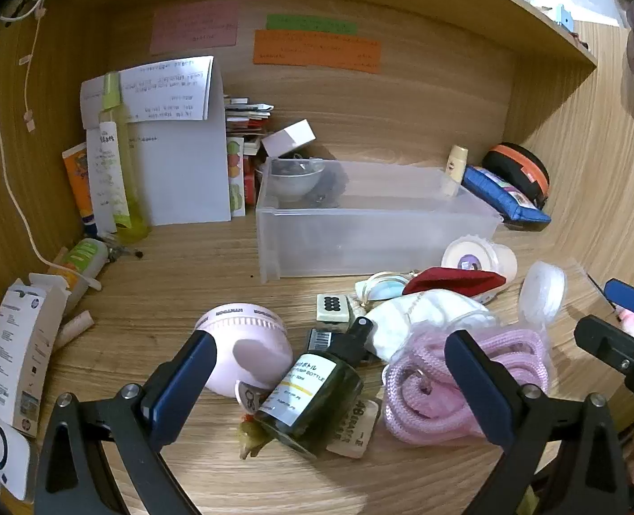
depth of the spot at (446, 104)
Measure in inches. In camera coordinates, the spot at (446, 104) has a depth of 16.7 in.
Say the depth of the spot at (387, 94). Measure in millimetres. Measured from the camera, the spot at (387, 94) is 404 mm away.
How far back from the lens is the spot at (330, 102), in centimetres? Seen from the camera, the spot at (330, 102) lies at a depth of 40.4 cm.
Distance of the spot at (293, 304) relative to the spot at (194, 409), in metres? A string stretched from the spot at (194, 409) to the spot at (293, 304) would measure 0.124 m.
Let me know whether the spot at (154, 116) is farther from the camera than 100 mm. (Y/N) Y
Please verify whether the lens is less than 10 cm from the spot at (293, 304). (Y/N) N
